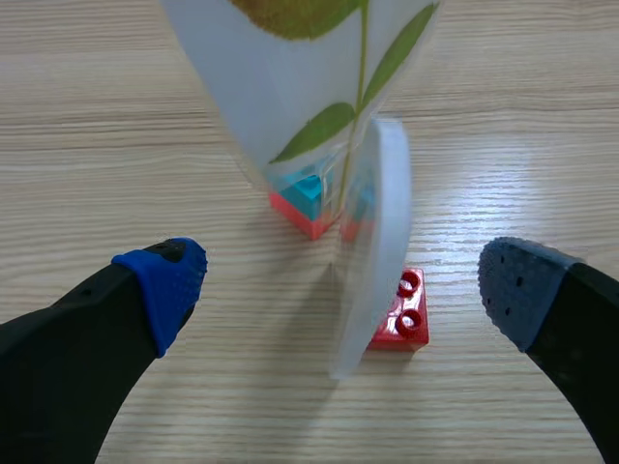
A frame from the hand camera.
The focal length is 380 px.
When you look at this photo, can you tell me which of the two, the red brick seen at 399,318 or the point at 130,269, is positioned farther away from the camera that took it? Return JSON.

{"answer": "red brick seen at 399,318"}

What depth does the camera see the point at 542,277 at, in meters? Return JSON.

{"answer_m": 0.087}

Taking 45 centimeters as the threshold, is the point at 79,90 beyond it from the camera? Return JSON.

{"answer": false}

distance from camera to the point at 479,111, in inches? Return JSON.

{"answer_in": 8.9}

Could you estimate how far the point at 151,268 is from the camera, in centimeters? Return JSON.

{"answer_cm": 8.9}

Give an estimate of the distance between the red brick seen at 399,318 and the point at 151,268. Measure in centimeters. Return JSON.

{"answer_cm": 10.4}

